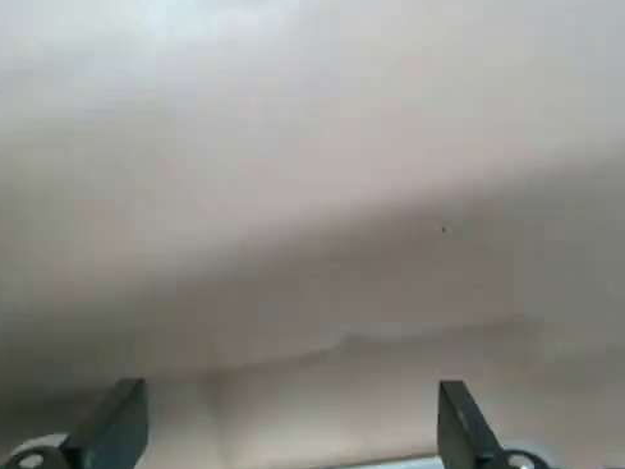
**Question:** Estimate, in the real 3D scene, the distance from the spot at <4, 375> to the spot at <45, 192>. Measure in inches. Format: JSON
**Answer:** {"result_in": 7.5}

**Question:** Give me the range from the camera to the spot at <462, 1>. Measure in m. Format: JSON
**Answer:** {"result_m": 0.338}

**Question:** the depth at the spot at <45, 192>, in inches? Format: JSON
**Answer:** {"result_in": 16.3}

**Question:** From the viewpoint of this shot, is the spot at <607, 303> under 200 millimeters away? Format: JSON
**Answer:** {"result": false}

